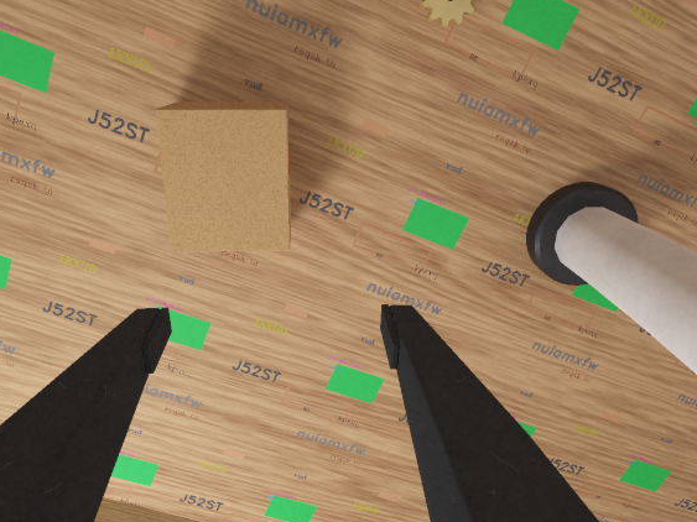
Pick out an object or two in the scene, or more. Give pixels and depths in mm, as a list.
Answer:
- box (227, 175): 339 mm

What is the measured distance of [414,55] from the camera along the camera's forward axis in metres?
0.383

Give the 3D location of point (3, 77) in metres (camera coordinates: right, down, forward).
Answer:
(-0.259, -0.138, 0.358)

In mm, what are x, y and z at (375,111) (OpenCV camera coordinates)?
(22, -119, 396)

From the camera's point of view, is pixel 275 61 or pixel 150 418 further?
pixel 150 418

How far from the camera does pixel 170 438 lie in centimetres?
49.4

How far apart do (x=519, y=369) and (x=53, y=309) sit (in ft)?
1.452

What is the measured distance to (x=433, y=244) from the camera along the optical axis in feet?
1.456

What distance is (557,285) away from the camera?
0.472 metres

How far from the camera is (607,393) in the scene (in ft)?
1.723

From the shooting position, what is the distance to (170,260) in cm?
42.4

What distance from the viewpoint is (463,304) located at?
0.470 metres

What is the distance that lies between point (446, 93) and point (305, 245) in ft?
0.556

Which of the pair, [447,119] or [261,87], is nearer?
[261,87]

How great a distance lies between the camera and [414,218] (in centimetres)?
43.3

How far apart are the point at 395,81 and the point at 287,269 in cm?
18.0

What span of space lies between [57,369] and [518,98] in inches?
18.57
